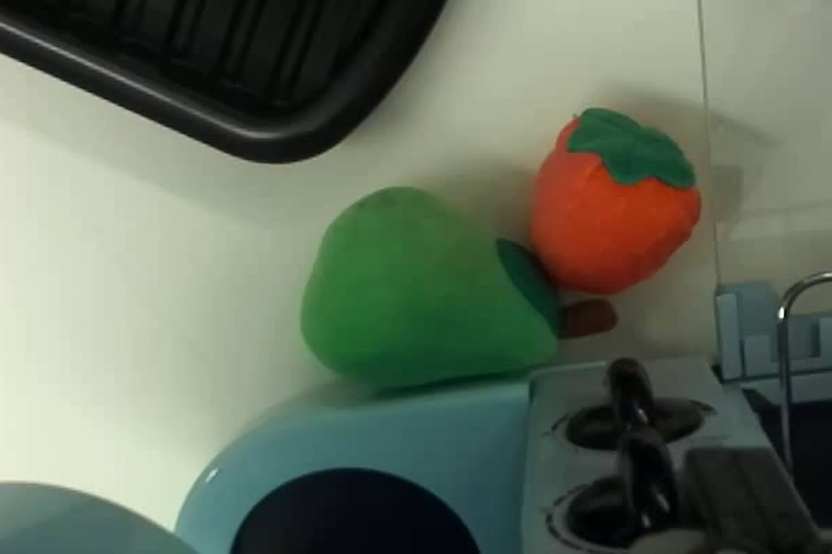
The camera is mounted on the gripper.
true width of the green toy fruit at pixel (427,303) (mm):
76
Euclidean distance the green toy fruit at pixel (427,303) to the plush strawberry at pixel (617,196) (mm):
64
the plush strawberry at pixel (617,196) camera distance (mm):
297
the plush strawberry at pixel (617,196) width, estimated (mm):
49
